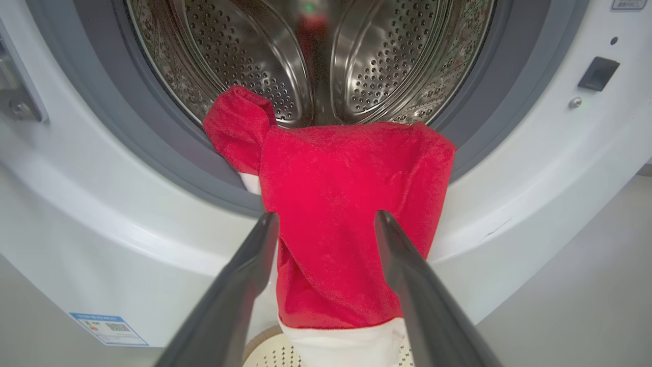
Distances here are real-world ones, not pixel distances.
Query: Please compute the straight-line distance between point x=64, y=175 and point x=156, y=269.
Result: Taking depth into account, point x=64, y=175 and point x=156, y=269 are 12.5 cm apart.
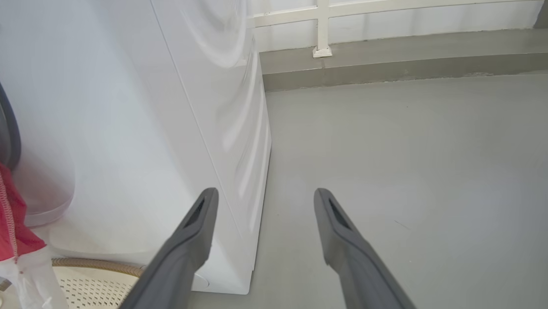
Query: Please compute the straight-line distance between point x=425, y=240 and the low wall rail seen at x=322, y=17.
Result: Taking depth into account, point x=425, y=240 and the low wall rail seen at x=322, y=17 are 78.2 cm apart.
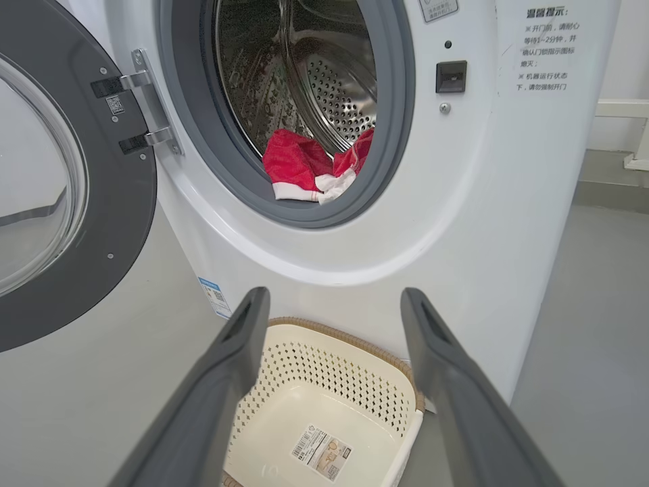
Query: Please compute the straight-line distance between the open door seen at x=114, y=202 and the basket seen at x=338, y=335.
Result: Taking depth into account, the open door seen at x=114, y=202 and the basket seen at x=338, y=335 are 37.4 cm apart.
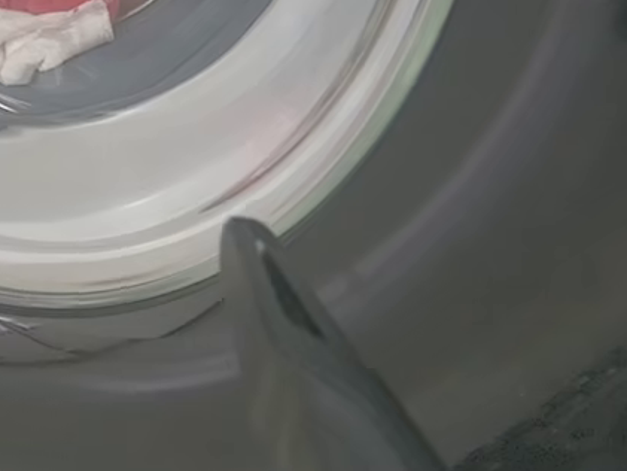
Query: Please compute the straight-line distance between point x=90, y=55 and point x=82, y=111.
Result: Taking depth into account, point x=90, y=55 and point x=82, y=111 are 4.0 cm apart.
